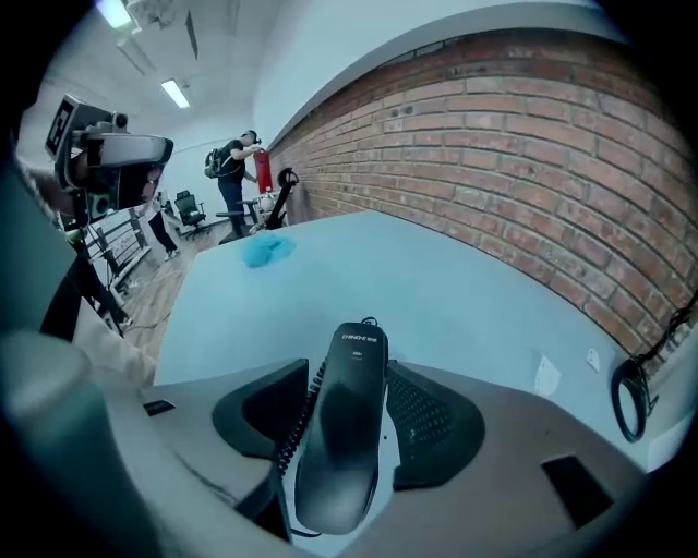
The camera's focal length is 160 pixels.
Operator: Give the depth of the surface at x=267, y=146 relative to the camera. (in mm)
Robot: 1942
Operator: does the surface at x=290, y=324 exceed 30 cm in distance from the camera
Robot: No
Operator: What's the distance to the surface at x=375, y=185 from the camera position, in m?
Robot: 0.744
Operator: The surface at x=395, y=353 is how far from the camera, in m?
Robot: 0.206
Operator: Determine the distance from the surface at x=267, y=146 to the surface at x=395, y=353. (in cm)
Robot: 301.0
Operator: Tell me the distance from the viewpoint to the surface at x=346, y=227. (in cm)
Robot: 60.3
